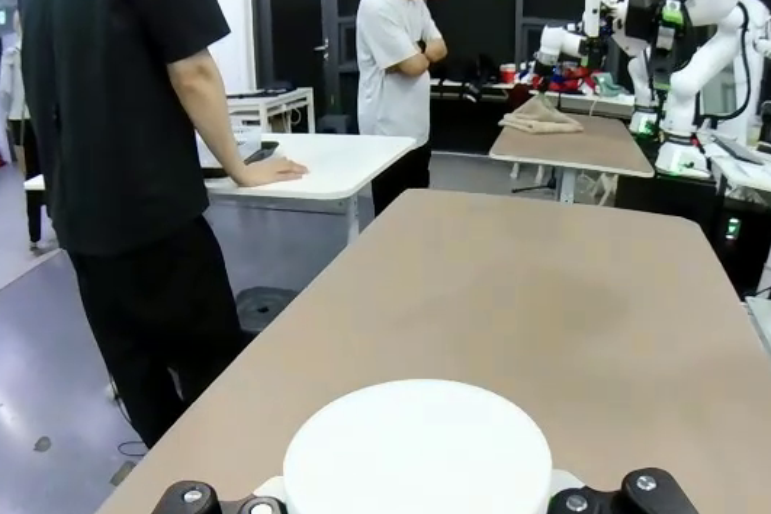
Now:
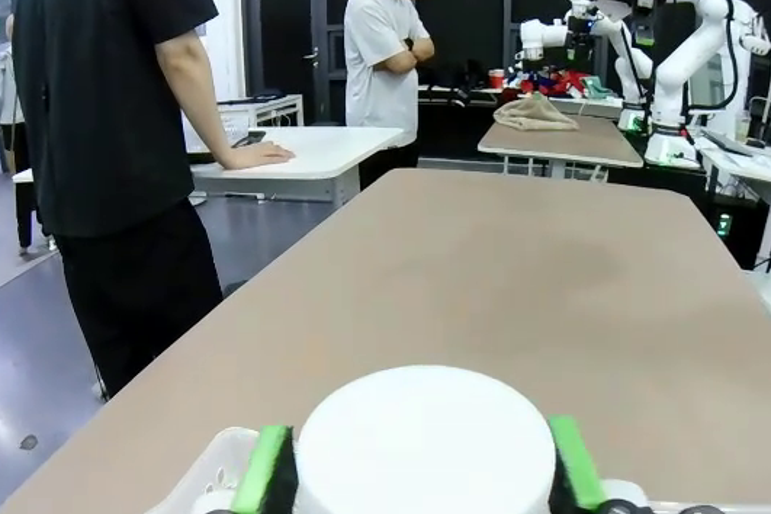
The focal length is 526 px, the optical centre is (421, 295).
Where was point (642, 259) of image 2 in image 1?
[650, 301]
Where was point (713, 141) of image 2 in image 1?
[724, 148]
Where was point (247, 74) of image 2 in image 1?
[257, 65]
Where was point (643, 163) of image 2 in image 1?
[654, 172]
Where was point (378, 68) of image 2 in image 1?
[390, 71]
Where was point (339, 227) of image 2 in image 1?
[354, 261]
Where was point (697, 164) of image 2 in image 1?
[707, 174]
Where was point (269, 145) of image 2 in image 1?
[282, 161]
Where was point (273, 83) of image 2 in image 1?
[283, 74]
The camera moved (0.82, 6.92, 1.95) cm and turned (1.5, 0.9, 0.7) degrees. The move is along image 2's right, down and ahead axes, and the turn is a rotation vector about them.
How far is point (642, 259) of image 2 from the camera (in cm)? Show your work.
In image 1: (650, 301)
Lens distortion: too large to triangulate
Estimated depth ≈ 64.0 cm
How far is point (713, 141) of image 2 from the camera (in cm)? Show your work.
In image 1: (724, 148)
Lens distortion: too large to triangulate
Estimated depth ≈ 206.0 cm
